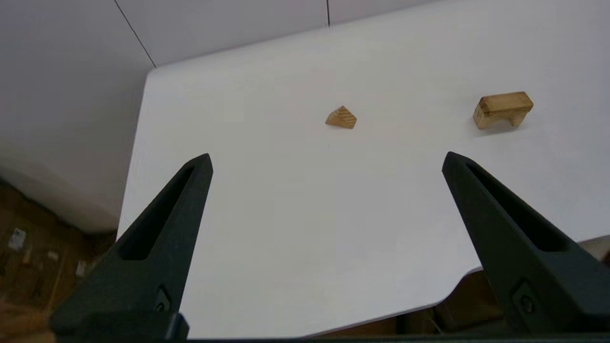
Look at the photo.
How long would a straight line from pixel [412, 64] to pixel [563, 134] be, in centimeters?
Approximately 26.7 centimeters.
How long would a straight line from pixel [410, 262] to pixel [29, 310] be, in centimeters?
Approximately 122.9 centimeters.
How long would a straight line from pixel [418, 168] to pixel [267, 45] be, in centimeters?
Approximately 44.3 centimeters.
Along the viewing direction, how far away is pixel [43, 315], in centimeters?
Approximately 102.8 centimeters.
How much distance separates the camera from pixel [563, 134], in centimeters?
Approximately 44.5 centimeters.
Along the optical axis, what's the offset from pixel [410, 262] to pixel [267, 45], in centimeters?
Approximately 31.4 centimeters.
